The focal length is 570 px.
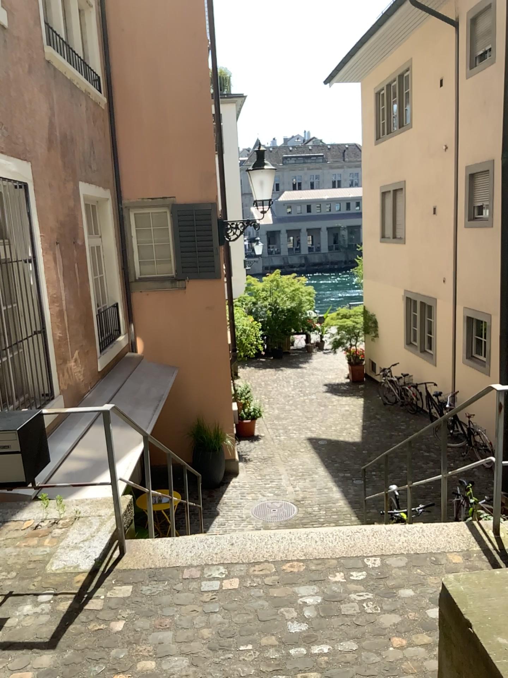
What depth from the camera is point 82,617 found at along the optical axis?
8.95 ft

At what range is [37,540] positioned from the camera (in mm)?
3469

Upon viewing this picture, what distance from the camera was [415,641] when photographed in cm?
246

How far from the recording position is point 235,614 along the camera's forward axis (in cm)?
271

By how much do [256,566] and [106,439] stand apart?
1.09 m

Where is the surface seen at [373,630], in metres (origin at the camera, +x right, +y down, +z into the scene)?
(0.53, 1.32, 2.54)

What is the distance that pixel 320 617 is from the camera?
2.66 meters

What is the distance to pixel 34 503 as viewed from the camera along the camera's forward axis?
398 centimetres

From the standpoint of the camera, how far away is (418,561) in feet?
10.0

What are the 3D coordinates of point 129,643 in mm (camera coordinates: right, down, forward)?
(-569, 1391, 2568)

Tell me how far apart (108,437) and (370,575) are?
1604 millimetres

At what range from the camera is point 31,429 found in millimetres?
2961

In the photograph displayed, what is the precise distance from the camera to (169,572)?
3.06 metres

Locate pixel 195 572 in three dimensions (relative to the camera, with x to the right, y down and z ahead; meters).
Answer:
(-0.32, 1.27, 3.05)
